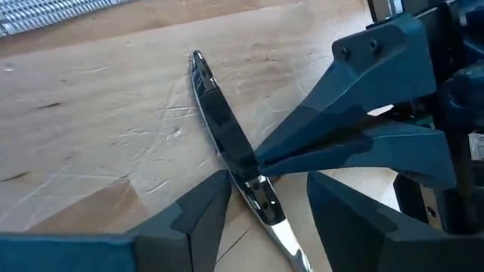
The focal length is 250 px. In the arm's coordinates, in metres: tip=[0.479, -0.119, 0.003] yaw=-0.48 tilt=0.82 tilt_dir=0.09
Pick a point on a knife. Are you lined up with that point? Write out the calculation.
Knife: at (252, 183)
Going straight down, the gripper lands at: (262, 180)
Error right in the picture ≈ -0.001 m
Error up in the picture ≈ -0.002 m
Picture right, in the arm's axes = (cos(yaw), sin(yaw)) = (cos(-0.48), sin(-0.48)) = (0.887, -0.462)
Picture up, in the arm's axes = (-sin(yaw), cos(yaw)) = (0.462, 0.887)
Move = error right · picture right + error up · picture up = -0.001 · (0.887, -0.462) + (-0.002) · (0.462, 0.887) = (-0.002, -0.001) m
New position = tip + move = (0.479, -0.119) + (-0.002, -0.001) = (0.477, -0.120) m
Distance to move = √((-0.002)² + (-0.001)²) = 0.002 m
Lined up (within 0.02 m)? 0.002 < 0.02, so yes
